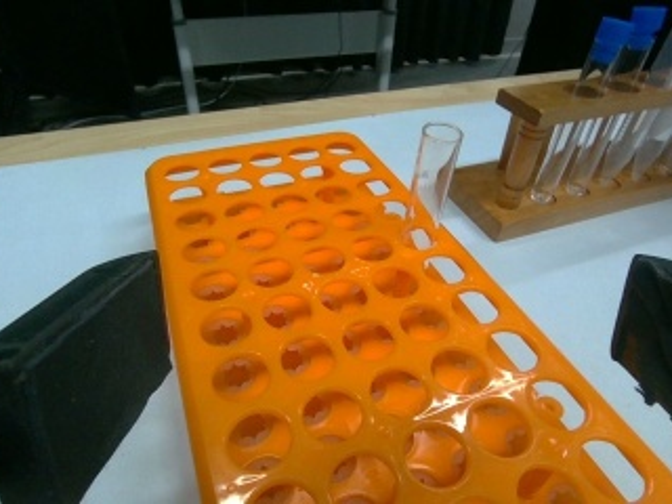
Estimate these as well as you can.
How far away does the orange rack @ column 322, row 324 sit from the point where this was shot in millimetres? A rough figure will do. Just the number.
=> 164
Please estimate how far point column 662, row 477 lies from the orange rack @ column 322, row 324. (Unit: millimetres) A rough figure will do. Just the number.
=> 111
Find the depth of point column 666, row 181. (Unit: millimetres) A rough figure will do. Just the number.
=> 323
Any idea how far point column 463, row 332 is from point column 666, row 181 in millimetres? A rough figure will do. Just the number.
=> 264
